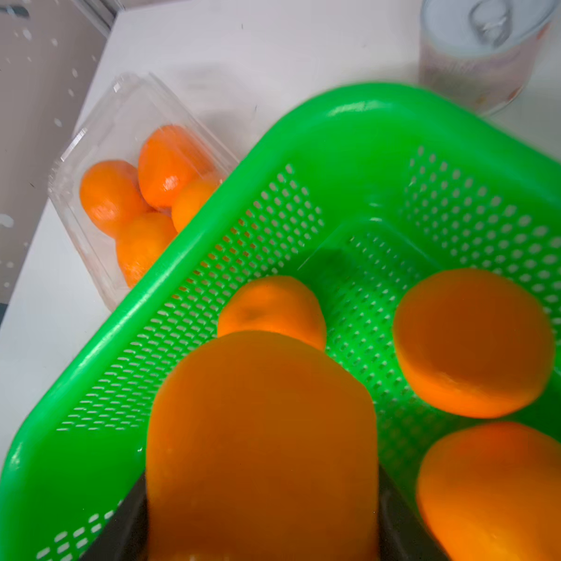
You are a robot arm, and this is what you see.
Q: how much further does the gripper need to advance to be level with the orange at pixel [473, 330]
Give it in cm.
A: ~6.7 cm
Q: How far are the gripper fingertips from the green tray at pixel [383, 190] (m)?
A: ~0.181 m
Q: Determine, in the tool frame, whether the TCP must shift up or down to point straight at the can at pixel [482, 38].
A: up
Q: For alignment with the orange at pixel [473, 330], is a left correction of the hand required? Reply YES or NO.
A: NO
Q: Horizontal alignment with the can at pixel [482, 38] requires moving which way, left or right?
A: right
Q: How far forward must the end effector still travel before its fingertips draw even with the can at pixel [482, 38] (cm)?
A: ~16.8 cm
